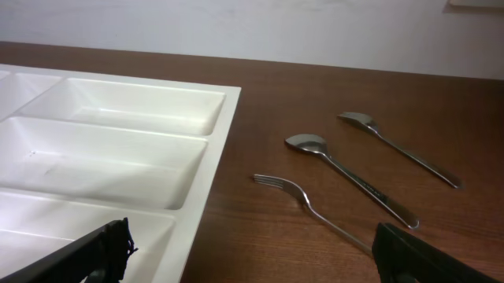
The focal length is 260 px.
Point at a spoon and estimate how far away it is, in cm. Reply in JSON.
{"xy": [307, 142], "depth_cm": 35.5}
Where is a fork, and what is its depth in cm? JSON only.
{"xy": [361, 120], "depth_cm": 39.9}
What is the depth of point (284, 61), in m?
0.589
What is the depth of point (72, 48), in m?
0.608
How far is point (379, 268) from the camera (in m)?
0.091
